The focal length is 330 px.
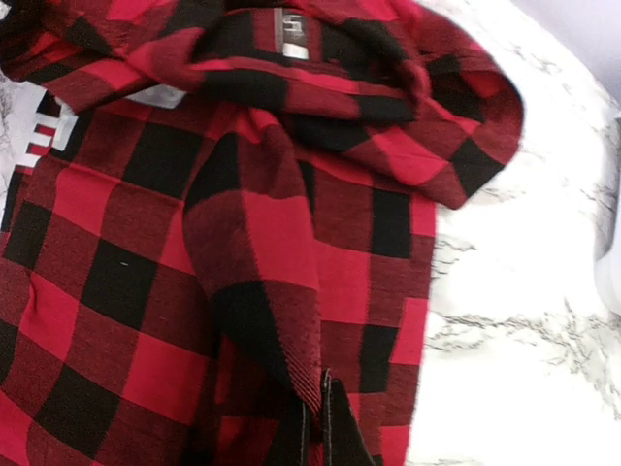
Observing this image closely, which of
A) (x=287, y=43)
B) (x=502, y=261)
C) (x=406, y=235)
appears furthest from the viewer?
(x=502, y=261)

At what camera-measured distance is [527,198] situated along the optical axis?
223 millimetres

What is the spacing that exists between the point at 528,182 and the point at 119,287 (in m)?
0.294

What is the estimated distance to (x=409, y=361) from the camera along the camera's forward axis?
0.173 meters

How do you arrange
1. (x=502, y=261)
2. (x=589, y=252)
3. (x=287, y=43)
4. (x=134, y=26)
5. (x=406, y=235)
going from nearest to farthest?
(x=134, y=26) → (x=287, y=43) → (x=406, y=235) → (x=502, y=261) → (x=589, y=252)

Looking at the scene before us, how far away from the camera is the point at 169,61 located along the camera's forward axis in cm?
12.3

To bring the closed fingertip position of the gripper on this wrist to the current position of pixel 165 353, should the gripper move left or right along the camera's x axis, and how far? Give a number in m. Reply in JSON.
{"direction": "left", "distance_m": 0.069}

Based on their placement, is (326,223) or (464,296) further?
(464,296)

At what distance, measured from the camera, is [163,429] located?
13.8cm

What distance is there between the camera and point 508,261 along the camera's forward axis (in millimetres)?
207

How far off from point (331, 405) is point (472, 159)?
169mm

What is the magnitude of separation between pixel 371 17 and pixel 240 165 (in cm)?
12.0

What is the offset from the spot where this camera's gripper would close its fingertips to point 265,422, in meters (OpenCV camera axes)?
(-0.019, 0.043, 0.053)

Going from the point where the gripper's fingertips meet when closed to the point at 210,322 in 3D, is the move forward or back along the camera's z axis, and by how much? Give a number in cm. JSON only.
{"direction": "forward", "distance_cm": 6.2}

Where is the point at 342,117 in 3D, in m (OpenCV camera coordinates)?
(0.021, -0.058, 0.167)

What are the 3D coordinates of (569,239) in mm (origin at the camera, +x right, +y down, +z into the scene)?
(231, 8, 225)

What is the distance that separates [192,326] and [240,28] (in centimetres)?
15.3

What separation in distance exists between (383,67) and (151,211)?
0.503ft

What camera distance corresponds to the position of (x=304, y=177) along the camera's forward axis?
0.575 feet

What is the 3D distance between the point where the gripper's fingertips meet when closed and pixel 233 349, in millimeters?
71

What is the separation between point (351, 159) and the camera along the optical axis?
182 mm

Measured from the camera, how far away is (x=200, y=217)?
151mm

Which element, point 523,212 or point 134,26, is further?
point 523,212

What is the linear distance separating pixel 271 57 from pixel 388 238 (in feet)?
0.378

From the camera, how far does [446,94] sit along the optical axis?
0.640 feet

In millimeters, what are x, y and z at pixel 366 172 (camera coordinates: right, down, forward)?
(37, -33, 188)

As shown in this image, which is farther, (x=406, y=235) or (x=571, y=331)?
(x=571, y=331)
